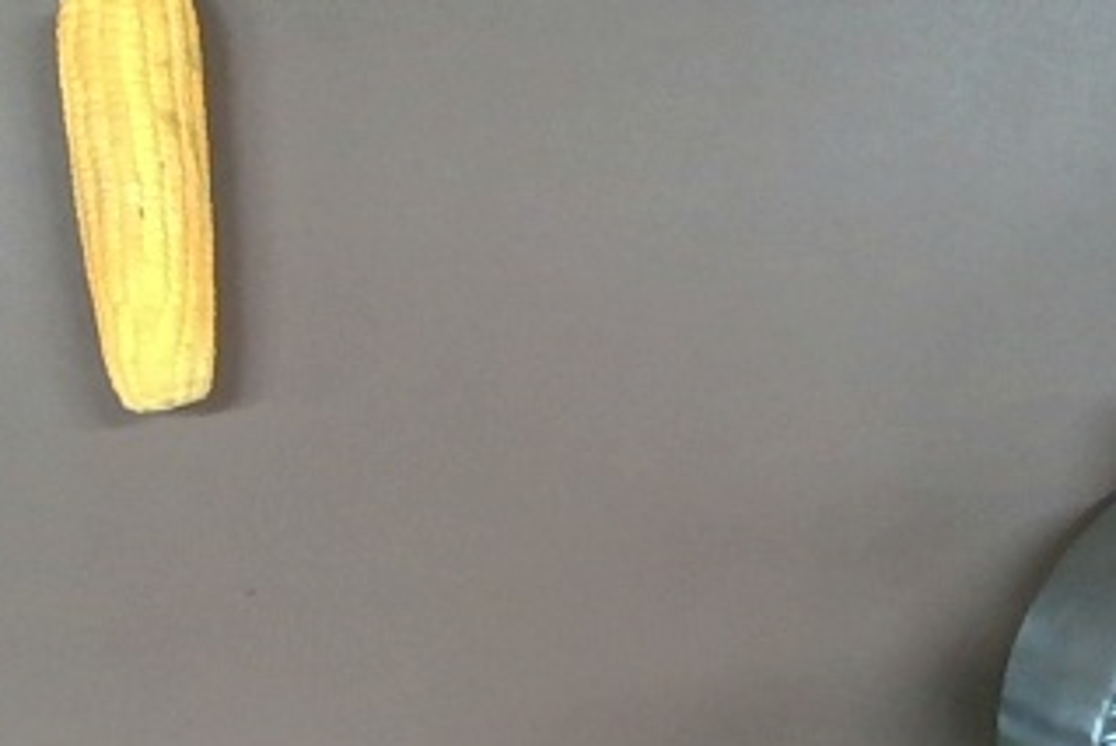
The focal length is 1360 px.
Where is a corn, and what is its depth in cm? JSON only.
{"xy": [127, 33], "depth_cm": 46.3}
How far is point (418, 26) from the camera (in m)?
0.51
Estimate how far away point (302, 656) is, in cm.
56.0
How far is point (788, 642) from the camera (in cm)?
56.5
